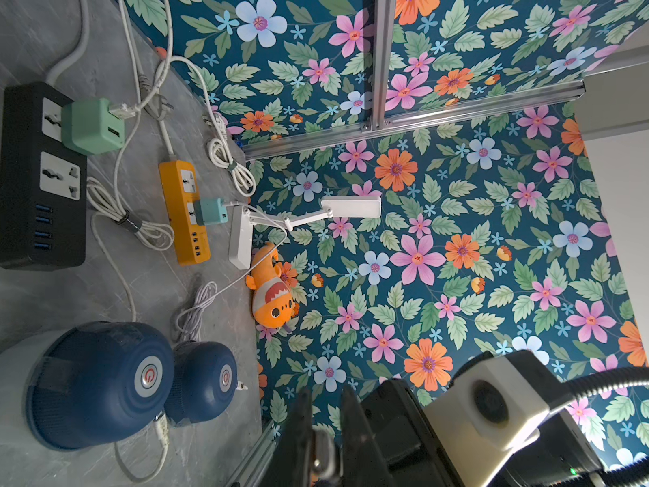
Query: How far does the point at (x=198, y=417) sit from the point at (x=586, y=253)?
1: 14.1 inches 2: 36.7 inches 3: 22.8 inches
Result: 2: 36.7 inches
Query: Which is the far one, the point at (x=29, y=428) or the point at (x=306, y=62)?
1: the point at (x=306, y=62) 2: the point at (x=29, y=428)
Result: 1: the point at (x=306, y=62)
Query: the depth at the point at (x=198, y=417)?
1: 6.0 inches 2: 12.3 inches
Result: 2: 12.3 inches
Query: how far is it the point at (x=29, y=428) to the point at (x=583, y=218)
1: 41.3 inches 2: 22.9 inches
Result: 1: 41.3 inches
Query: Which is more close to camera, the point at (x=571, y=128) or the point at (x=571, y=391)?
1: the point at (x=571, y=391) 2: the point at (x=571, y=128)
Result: 1: the point at (x=571, y=391)
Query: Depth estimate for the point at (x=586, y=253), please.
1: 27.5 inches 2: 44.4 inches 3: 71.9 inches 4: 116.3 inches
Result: 1: 27.5 inches
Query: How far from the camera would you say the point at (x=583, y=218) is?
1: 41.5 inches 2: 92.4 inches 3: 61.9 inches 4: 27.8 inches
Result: 4: 27.8 inches
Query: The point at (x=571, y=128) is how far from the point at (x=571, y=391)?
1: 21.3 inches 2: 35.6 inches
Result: 2: 35.6 inches
